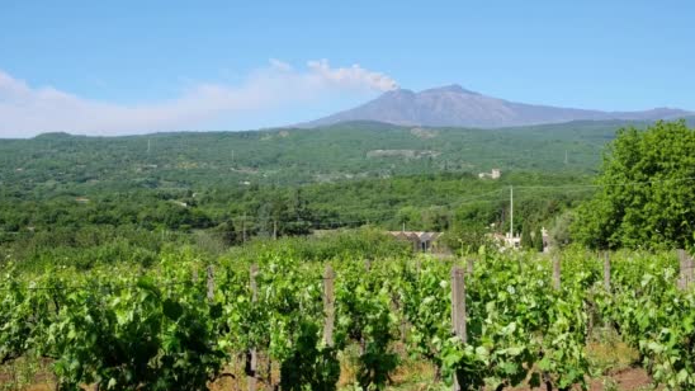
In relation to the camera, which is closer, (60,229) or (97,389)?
(97,389)

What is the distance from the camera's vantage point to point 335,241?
1874 inches

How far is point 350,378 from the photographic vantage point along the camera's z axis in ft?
32.5

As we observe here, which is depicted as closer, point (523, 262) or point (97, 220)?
point (523, 262)

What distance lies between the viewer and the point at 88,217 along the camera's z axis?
6497 centimetres

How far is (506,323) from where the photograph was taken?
773 centimetres

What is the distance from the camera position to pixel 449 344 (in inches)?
234

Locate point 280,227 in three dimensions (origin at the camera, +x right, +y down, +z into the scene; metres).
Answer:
(-5.61, 2.72, 64.33)

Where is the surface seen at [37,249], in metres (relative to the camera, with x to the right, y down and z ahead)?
(-18.65, 3.24, 45.79)

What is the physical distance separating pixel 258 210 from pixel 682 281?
212 feet

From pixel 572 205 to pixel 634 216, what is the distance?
36520 millimetres

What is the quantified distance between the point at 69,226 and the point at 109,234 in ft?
30.3

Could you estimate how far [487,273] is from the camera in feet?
33.2

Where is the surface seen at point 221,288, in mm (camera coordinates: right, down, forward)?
(-1514, 1119, 9159)

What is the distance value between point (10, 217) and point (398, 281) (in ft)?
197

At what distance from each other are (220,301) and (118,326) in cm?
232

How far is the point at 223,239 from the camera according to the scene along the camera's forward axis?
5845 cm

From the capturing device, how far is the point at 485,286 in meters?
9.57

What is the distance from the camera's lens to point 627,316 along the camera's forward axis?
29.1 feet

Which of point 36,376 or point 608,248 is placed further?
point 608,248

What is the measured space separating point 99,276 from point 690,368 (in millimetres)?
9085

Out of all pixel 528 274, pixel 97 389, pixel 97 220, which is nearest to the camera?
pixel 97 389

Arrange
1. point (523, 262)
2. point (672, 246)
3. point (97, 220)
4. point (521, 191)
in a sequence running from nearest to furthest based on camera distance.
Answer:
point (523, 262) < point (672, 246) < point (97, 220) < point (521, 191)
